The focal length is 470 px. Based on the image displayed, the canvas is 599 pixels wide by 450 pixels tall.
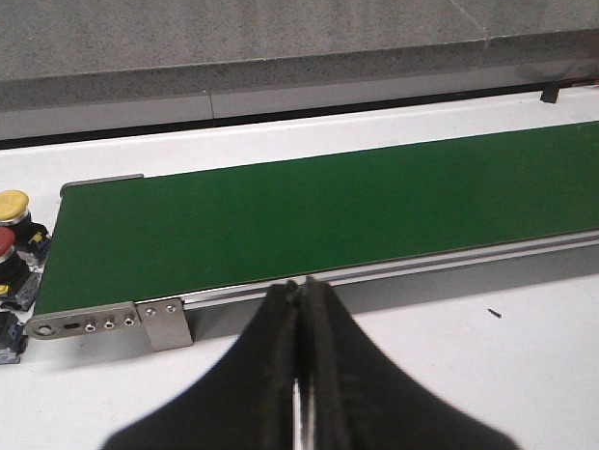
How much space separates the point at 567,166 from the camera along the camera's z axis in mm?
490

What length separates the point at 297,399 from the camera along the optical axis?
0.096 m

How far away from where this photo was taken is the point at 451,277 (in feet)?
1.570

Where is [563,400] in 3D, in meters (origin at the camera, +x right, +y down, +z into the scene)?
(0.214, 0.142, 0.395)

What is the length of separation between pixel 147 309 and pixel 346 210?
0.193 metres

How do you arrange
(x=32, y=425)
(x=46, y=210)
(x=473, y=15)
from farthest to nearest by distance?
(x=473, y=15) > (x=46, y=210) > (x=32, y=425)

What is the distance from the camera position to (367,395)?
0.065 meters

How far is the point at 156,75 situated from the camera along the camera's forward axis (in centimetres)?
58.2

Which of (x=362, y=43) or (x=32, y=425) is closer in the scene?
(x=32, y=425)

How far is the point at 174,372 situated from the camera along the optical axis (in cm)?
41.0

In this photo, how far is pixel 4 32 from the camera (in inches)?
23.33

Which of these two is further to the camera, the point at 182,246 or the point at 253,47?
the point at 253,47

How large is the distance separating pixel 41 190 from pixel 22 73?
138 mm

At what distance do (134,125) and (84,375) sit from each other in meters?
0.347

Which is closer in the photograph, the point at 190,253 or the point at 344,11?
the point at 190,253

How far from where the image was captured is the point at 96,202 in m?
0.452

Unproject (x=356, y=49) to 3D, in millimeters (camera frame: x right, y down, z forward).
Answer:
(74, -229, 617)

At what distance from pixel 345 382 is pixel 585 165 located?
1.692 ft

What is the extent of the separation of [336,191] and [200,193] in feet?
0.434

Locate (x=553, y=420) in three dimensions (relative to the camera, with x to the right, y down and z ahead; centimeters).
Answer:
(19.9, 15.3, 38.3)

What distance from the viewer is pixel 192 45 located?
1.981ft

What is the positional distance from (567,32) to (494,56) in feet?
0.338

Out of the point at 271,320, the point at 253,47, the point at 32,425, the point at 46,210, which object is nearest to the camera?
the point at 271,320
